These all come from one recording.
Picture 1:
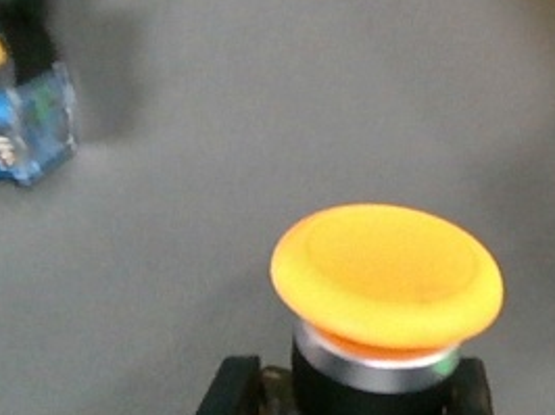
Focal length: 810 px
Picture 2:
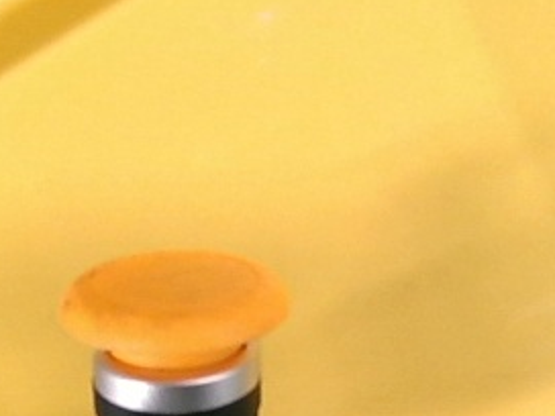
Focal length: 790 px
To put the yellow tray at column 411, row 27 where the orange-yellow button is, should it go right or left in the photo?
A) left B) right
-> A) left
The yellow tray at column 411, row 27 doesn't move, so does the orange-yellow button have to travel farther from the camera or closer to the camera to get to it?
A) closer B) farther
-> B) farther
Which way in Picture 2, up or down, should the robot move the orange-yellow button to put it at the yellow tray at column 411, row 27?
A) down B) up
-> B) up
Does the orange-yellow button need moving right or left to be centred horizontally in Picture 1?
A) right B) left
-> B) left
